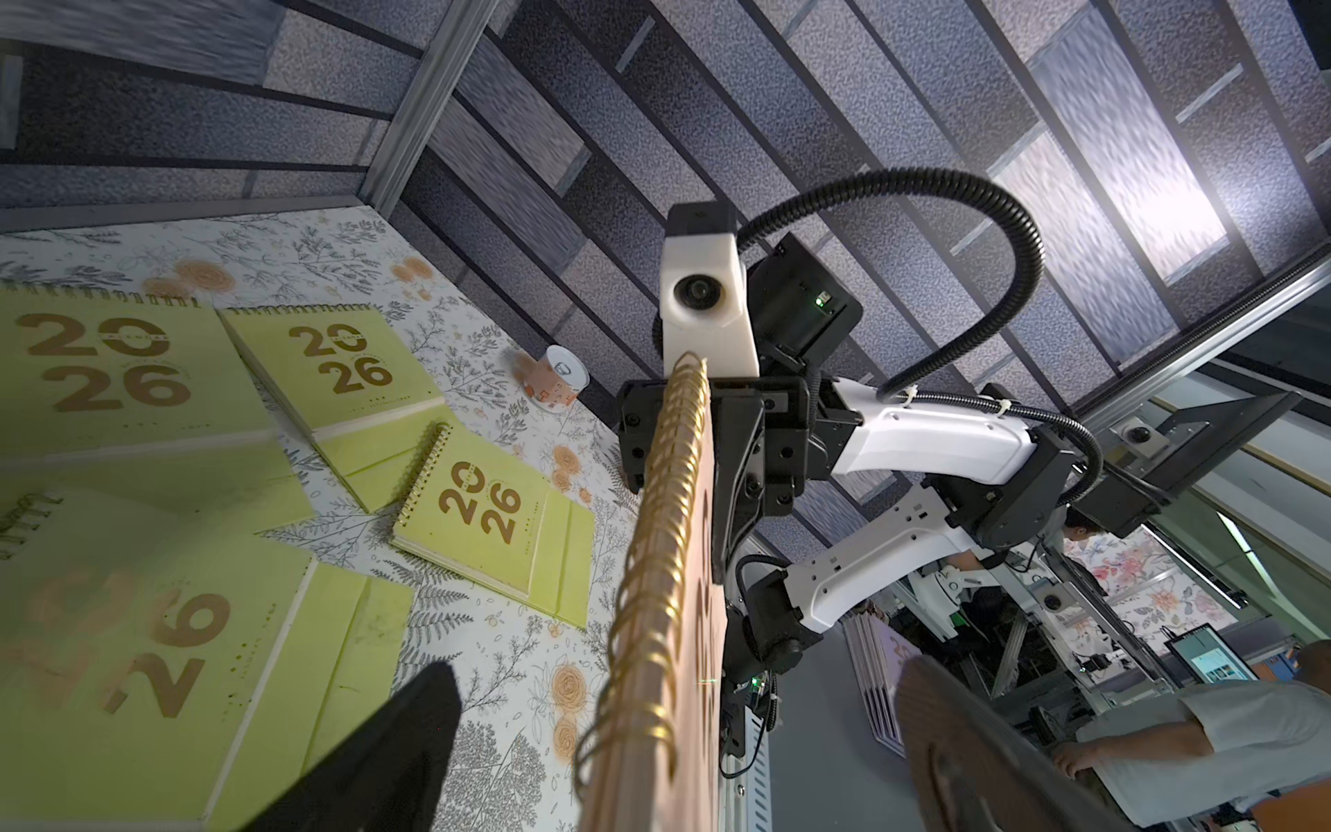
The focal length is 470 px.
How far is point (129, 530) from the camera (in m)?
0.290
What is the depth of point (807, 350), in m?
0.294
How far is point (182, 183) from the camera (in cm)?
48.2
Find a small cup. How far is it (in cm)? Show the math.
Location: (557, 376)
Edges: (535, 403), (575, 356)
Size in pixels = √((575 − 535)² + (403 − 356)²) = 62 px
Real size ≈ 8.8 cm
Distance = focal length × real size / size in pixels = 470 × 8.8 / 62 = 66.7 cm
